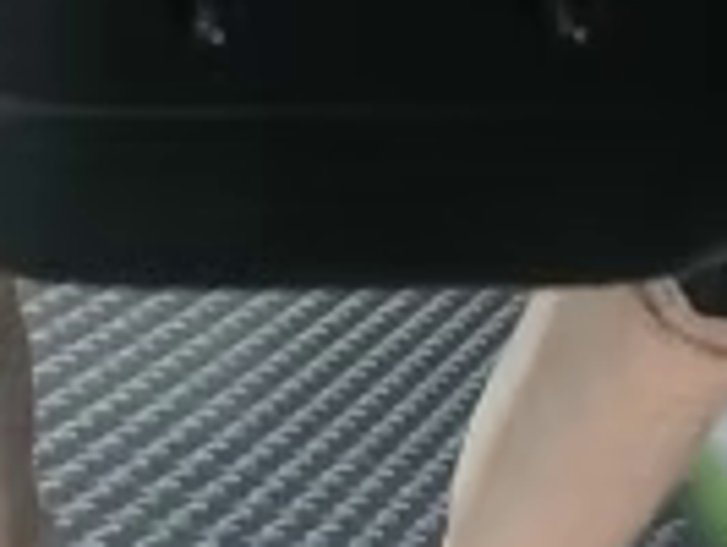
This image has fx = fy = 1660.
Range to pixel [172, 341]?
Approximately 71.0 centimeters.
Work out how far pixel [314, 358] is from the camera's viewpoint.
Depth: 75.5 centimeters.
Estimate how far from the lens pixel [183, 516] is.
Around 61.3 centimeters.
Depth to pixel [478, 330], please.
Approximately 85.5 centimeters.
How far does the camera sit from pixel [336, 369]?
Close to 75.8 centimeters.
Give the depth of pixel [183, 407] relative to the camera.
Somewhere near 67.2 centimeters.
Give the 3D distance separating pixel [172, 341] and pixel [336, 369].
About 8.5 centimeters apart.
